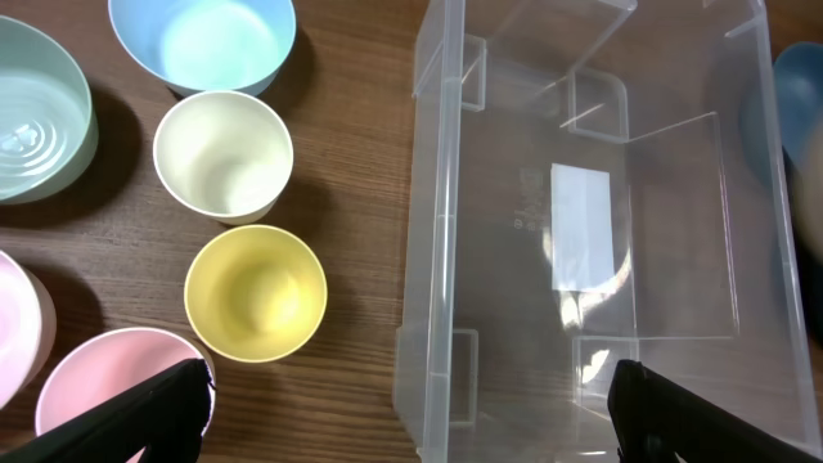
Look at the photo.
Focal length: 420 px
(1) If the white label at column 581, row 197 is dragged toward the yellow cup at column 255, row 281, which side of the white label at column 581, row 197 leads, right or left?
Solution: left
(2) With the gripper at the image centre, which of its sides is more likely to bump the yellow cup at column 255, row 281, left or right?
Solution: left
